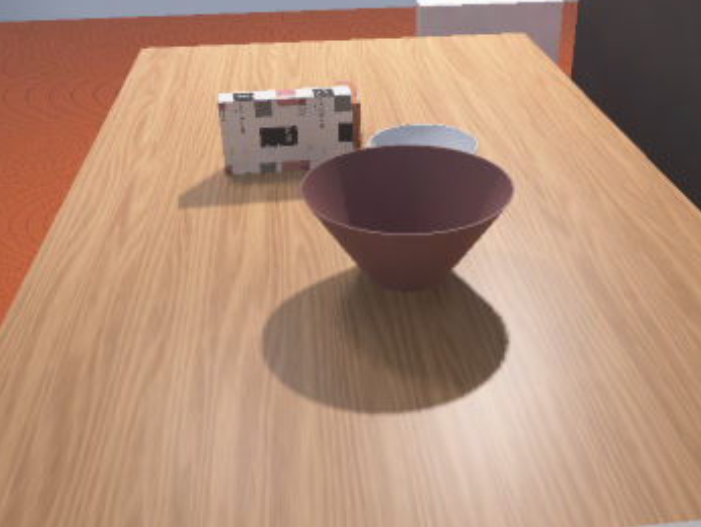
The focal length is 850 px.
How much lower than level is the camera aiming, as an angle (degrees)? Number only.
30

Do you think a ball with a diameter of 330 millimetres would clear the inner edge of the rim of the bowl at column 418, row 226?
no

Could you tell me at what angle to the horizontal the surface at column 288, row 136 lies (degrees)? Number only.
90

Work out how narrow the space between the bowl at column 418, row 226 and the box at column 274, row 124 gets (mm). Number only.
188

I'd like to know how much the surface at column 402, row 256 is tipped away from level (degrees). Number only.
57

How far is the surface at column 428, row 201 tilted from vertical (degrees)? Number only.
33

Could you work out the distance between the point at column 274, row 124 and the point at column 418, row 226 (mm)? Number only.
294

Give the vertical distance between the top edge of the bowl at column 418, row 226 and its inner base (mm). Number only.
100

